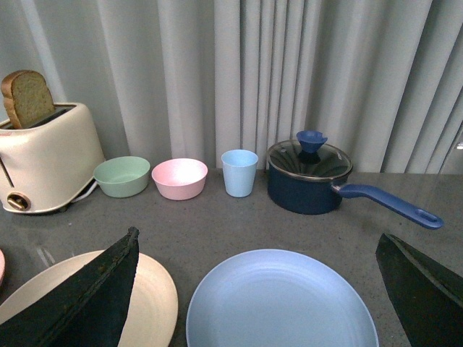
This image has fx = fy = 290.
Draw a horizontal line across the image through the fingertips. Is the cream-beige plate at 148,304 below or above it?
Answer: below
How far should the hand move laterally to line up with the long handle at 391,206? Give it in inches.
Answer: right 9.3 in
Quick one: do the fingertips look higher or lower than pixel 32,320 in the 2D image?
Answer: higher
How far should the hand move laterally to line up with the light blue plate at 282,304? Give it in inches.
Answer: right 2.3 in
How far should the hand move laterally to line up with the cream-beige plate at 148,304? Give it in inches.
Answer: left 4.6 in
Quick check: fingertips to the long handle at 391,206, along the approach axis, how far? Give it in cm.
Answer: about 28.6 cm
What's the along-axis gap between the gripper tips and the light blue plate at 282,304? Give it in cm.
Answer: about 17.2 cm
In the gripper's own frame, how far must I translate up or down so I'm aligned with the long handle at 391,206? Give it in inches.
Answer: down 7.5 in
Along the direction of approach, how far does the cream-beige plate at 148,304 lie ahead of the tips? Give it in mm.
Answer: about 165 mm
